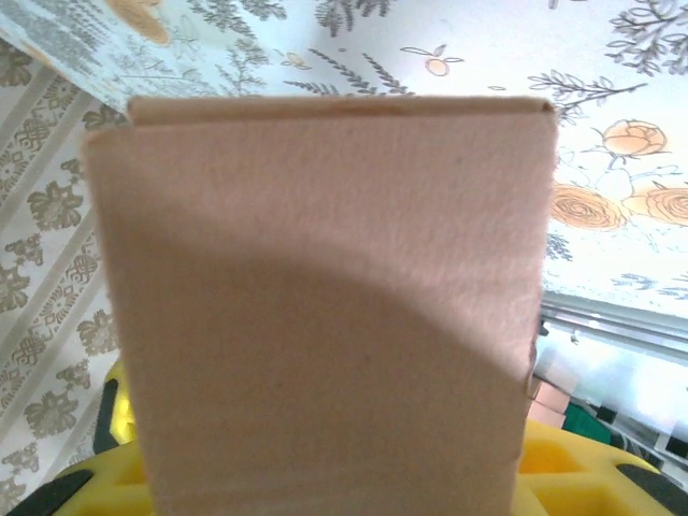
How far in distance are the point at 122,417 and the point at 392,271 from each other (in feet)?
0.586

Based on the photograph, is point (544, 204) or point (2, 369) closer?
point (544, 204)

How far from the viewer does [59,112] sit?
0.582 m

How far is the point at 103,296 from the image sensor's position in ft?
2.055

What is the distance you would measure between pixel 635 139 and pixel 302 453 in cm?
13.4

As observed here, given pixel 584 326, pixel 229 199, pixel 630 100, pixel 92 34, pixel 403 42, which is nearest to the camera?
pixel 229 199

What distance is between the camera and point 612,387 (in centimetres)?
55.3

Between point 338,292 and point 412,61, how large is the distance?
0.412ft

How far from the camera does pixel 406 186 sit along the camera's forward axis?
1.76 inches

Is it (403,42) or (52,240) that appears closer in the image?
(403,42)

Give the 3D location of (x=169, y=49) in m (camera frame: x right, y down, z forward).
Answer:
(-0.108, -0.127, 0.253)

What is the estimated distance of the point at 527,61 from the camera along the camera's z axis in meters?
0.120

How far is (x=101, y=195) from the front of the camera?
0.043m

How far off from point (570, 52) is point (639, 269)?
14.0cm

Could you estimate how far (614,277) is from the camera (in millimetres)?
229

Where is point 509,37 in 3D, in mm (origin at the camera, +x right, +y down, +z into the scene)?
(45, -61, 116)

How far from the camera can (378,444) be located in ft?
0.174

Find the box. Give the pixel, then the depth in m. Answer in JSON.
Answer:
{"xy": [323, 312], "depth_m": 0.048}
